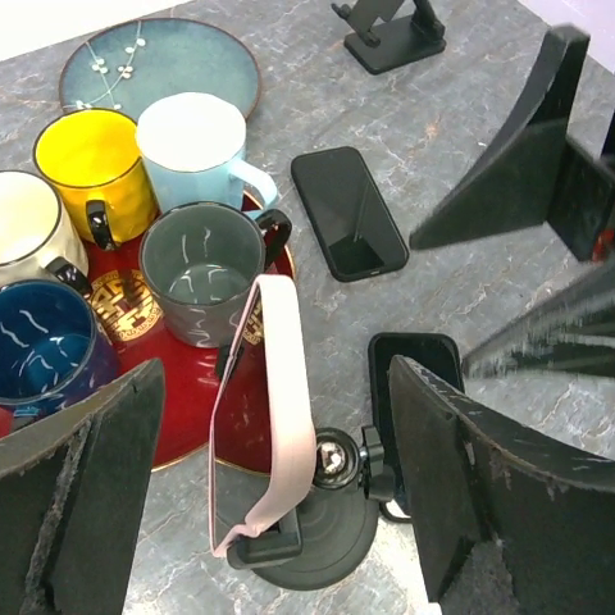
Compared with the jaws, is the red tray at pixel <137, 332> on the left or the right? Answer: left
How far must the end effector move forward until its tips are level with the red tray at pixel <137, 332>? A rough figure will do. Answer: 17 cm
